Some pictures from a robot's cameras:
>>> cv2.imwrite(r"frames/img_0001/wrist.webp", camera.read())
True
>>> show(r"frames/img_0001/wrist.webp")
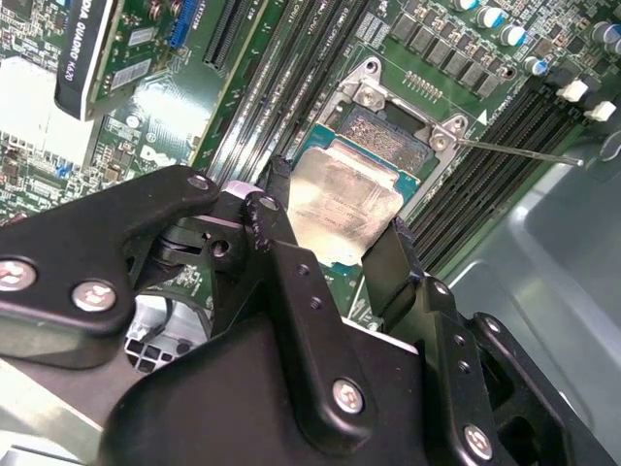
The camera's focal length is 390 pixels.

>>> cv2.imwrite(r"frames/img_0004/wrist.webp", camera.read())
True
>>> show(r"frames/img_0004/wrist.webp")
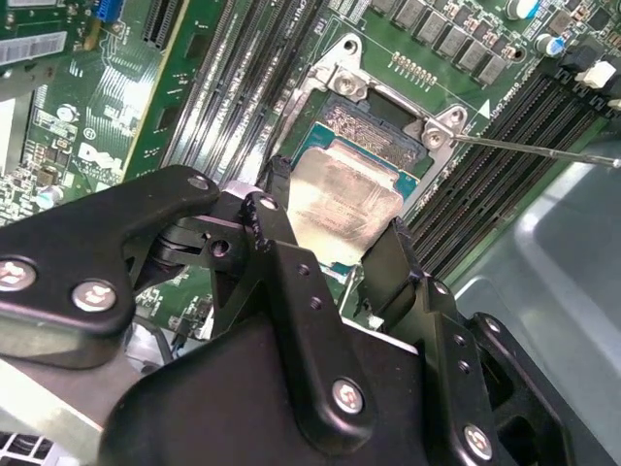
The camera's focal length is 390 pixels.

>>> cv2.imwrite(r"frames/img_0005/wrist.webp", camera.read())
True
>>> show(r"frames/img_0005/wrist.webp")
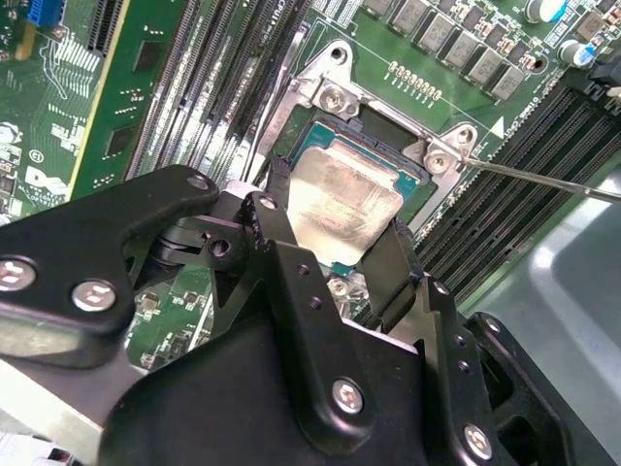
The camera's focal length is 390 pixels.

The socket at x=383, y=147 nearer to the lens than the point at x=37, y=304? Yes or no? no
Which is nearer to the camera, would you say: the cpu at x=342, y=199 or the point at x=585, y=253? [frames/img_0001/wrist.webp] It's the cpu at x=342, y=199.
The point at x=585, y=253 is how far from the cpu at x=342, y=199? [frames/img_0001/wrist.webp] Somewhere around 12.7 cm.
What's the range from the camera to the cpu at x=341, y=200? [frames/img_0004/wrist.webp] It's roughly 14.3 cm from the lens.
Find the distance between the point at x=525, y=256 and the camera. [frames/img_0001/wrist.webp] 21.0 cm or so.
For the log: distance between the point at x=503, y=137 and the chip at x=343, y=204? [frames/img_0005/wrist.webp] Roughly 6.6 cm in a straight line.
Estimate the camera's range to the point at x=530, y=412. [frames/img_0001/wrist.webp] Roughly 8.9 cm from the viewpoint.
